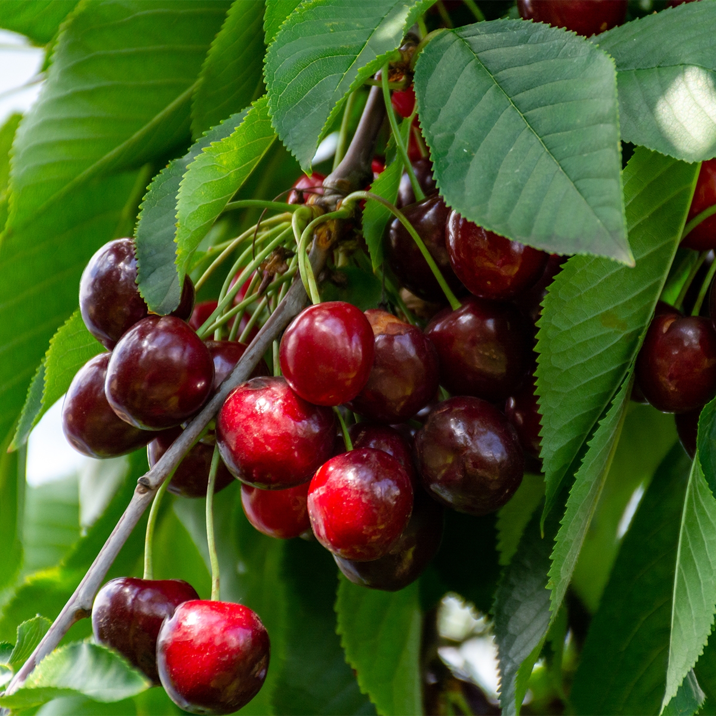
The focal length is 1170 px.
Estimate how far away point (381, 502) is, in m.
0.234
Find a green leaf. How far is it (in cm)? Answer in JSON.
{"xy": [605, 311], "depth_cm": 25.0}
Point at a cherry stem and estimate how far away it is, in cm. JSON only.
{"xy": [210, 524], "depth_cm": 24.5}
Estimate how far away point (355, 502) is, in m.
0.232
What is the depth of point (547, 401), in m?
0.247
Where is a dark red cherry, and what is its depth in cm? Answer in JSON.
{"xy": [273, 434], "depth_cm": 23.4}
